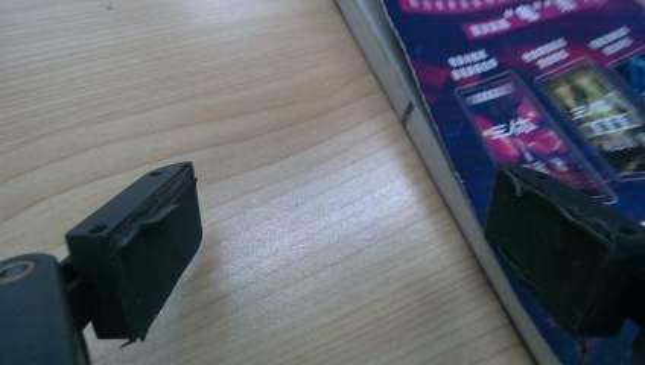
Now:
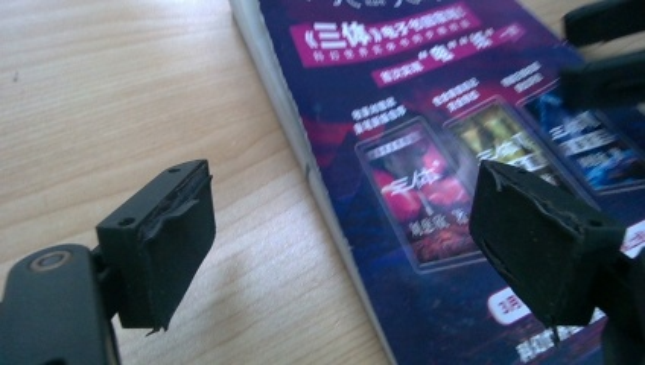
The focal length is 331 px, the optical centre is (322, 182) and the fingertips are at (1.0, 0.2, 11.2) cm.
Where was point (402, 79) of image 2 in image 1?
[491, 34]
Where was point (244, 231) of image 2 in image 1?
[345, 165]
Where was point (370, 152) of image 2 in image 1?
[468, 98]
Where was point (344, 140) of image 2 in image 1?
[445, 84]
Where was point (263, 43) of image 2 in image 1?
out of view
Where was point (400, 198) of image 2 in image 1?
[500, 143]
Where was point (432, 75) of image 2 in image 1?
[520, 32]
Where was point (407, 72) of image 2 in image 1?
[495, 28]
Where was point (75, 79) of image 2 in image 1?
[166, 12]
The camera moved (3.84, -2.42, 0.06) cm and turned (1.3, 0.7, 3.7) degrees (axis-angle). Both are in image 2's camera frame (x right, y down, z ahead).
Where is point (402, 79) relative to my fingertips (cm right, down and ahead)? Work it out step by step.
Same point in image 1: (491, 34)
Lens distortion: small
With the camera's turn undone = (491, 34) rotated by (-1.3, -0.7, -3.7) degrees = (475, 34)
Parallax in x = 475 − 402 = 73 px
Pixels from centre = 475 − 322 = 153 px
Depth = (focal length × move right − pixels from centre × move ahead) ÷ parallax = (331 × 3.84 − 153 × 0.06) ÷ 73 = (1271.04 − 9.18) ÷ 73 = 1261.86 ÷ 73 = 17.3 cm
Right of the camera = (x − centre x) × depth ÷ focal length = (402 − 322) × 17.3 ÷ 331 = 4.2 cm
Down from the camera = (y − centre y) × depth ÷ focal length = (79 − 182) × 17.3 ÷ 331 = -5.4 cm
From the fingertips = (right, down, depth) − fingertips = (4.2, -5.4, 17.3) − (1.0, 0.2, 11.2) = (3.2, -5.6, 6.1) cm
Is that point where the fingertips would close? no
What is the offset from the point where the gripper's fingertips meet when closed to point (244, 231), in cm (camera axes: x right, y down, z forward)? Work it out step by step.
Same point in image 1: (345, 165)
Lens distortion: small
With the camera's turn undone = (345, 165) rotated by (-1.3, -0.7, -3.7) degrees = (340, 171)
Parallax in x = 340 − 244 = 96 px
Pixels from centre = 340 − 322 = 18 px
Depth = (focal length × move right − pixels from centre × move ahead) ÷ parallax = (331 × 3.84 − 18 × 0.06) ÷ 96 = (1271.04 − 1.08) ÷ 96 = 1269.96 ÷ 96 = 13.2 cm
Right of the camera = (x − centre x) × depth ÷ focal length = (244 − 322) × 13.2 ÷ 331 = -3.1 cm
Down from the camera = (y − centre y) × depth ÷ focal length = (231 − 182) × 13.2 ÷ 331 = 2.0 cm
From the fingertips = (right, down, depth) − fingertips = (-3.1, 2.0, 13.2) − (1.0, 0.2, 11.2) = (-4.1, 1.8, 2.0) cm
Is that point where the fingertips would close? no
